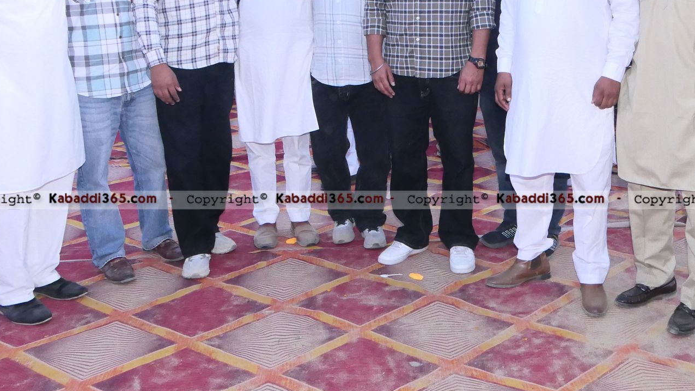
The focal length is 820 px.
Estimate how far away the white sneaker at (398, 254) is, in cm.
355.7
